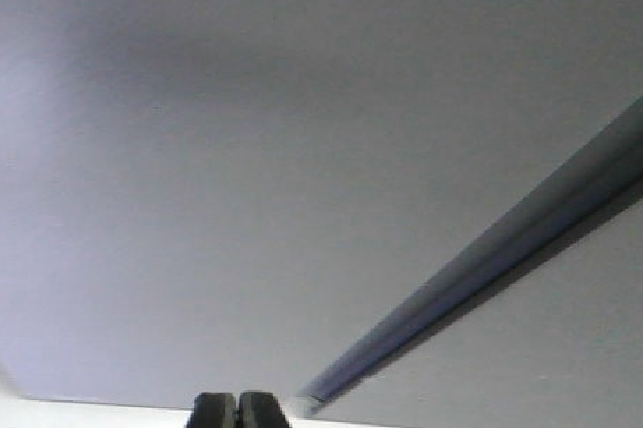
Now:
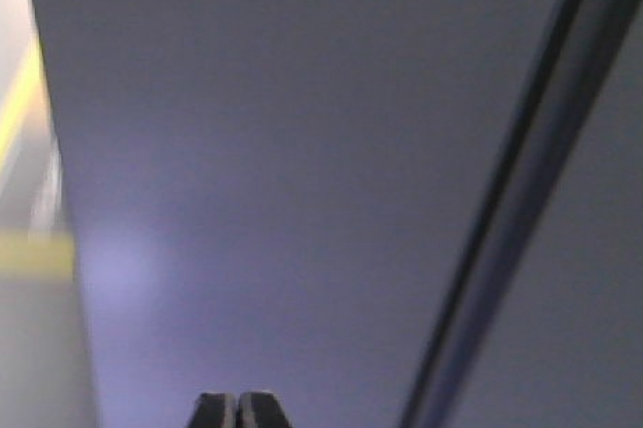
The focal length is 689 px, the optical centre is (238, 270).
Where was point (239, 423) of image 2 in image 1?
on the gripper
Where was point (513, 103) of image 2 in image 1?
[567, 142]
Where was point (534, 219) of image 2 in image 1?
[549, 265]
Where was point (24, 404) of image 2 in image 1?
out of view
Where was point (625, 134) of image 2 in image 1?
out of view
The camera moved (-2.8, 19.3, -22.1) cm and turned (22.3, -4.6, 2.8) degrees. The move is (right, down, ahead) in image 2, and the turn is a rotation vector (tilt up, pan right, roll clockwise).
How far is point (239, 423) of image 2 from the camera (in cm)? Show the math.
In image 1: it moves with the camera, so can't triangulate
Depth by eye ≈ 10.3 cm
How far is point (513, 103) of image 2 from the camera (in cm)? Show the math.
In image 1: (567, 142)
Lens distortion: small
With the camera's turn undone = (567, 142) rotated by (-22.3, 4.6, -2.8) degrees = (638, 396)
Disparity in y = 396 - 103 = 293 px
Pixels from centre = 396 - 270 = 126 px
Depth = (focal length × move down - pixels from centre × move ahead) / disparity = (689 × 19.3 - 126 × (-22.1)) / 293 = (13297.7 - (-2784.6)) / 293 = 16082.3 / 293 = 54.9 cm
